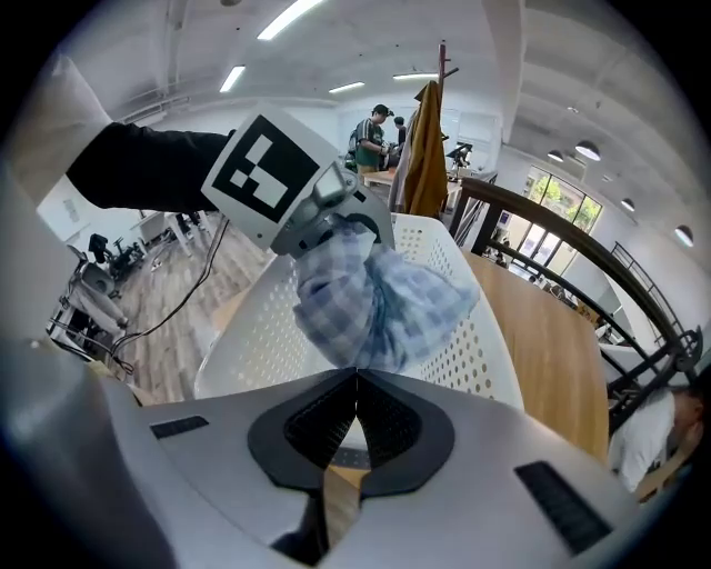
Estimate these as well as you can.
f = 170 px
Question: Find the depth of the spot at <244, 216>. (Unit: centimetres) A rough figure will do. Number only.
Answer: 12

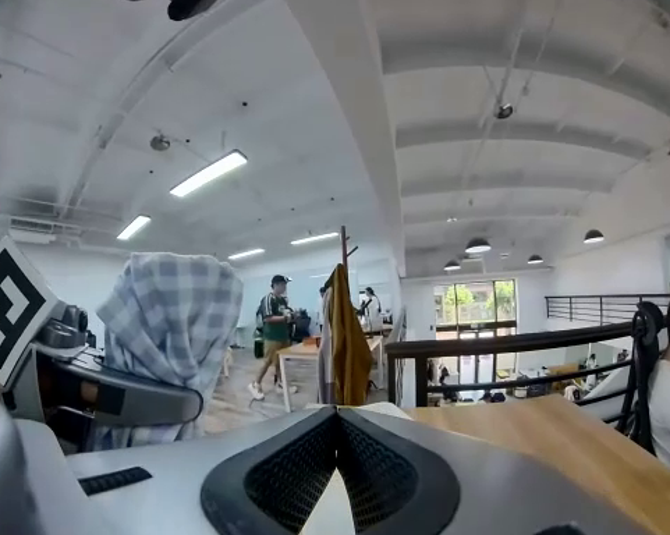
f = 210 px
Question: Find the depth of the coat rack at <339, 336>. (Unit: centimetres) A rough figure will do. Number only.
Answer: 109

